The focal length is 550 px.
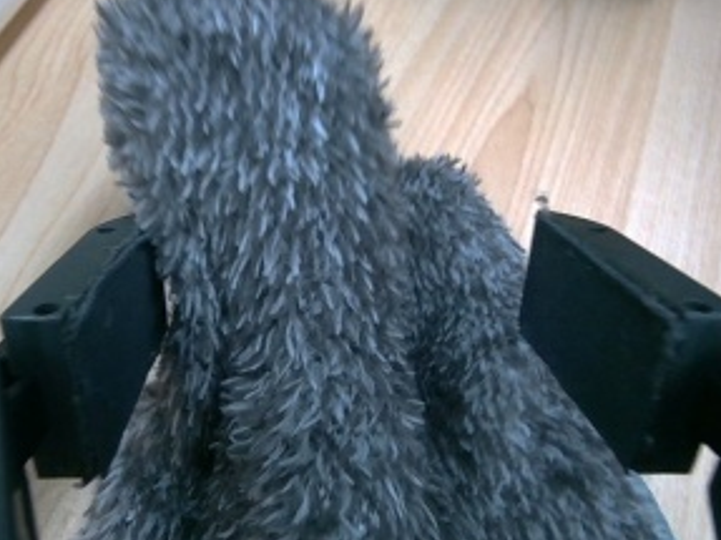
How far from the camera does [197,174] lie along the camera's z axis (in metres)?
0.086

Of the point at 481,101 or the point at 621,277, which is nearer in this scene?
the point at 621,277

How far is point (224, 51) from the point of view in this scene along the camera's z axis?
3.30 inches

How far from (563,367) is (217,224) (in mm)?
60

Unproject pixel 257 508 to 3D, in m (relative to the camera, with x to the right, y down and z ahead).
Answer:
(-0.016, 0.038, 0.086)

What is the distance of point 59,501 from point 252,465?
0.163 ft

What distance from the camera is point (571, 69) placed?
0.632ft

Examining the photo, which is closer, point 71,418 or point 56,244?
point 71,418

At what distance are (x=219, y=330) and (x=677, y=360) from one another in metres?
0.065

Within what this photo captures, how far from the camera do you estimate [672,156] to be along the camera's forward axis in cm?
17.9

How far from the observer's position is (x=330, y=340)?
8.6cm

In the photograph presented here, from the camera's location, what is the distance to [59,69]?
0.167 meters

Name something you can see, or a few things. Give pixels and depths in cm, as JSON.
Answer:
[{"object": "mitt", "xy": [305, 275], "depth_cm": 8.7}]

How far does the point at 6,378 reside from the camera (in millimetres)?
66

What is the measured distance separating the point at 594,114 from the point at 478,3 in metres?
0.060

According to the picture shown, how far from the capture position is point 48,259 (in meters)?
0.138

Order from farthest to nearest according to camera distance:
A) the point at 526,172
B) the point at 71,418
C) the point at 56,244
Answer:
the point at 526,172, the point at 56,244, the point at 71,418

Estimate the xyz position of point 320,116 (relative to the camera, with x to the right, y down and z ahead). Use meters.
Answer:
(-0.007, -0.025, 0.087)
